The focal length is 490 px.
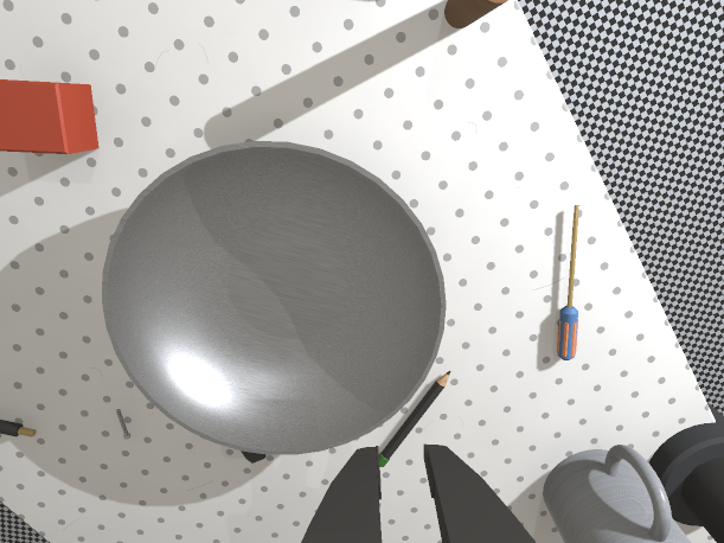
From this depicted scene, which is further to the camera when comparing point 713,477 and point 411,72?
point 713,477

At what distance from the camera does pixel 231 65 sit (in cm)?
29.1

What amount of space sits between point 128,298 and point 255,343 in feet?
0.294

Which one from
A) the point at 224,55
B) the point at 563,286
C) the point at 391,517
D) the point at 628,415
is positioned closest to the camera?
the point at 224,55

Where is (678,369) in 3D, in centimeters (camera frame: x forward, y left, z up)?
(37.0, -24.3, -7.5)

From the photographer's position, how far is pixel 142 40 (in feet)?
0.936

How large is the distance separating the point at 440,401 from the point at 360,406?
0.075m

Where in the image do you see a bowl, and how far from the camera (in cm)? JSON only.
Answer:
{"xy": [274, 298], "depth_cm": 33.7}

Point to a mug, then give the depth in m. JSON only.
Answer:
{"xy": [613, 508], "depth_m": 0.340}

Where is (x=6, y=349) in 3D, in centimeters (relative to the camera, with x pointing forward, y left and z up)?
(34.8, 25.4, -5.6)

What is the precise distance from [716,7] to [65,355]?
3.695 ft

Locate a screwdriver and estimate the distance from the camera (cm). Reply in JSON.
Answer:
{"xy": [569, 311], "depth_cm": 33.9}

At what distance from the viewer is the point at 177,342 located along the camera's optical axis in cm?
32.6

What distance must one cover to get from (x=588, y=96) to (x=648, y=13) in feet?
0.541

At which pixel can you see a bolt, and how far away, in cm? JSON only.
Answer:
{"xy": [123, 425], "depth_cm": 36.8}

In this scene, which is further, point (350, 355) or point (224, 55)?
point (350, 355)

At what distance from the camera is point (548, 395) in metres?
0.374

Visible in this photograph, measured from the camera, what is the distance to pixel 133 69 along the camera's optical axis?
0.952 ft

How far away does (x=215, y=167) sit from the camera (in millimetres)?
278

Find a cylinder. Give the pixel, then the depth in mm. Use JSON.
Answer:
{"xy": [474, 5], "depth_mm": 229}

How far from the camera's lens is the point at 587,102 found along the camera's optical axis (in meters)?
0.914

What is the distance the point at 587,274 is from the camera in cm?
34.1

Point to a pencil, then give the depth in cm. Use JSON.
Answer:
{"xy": [412, 419], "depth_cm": 36.8}
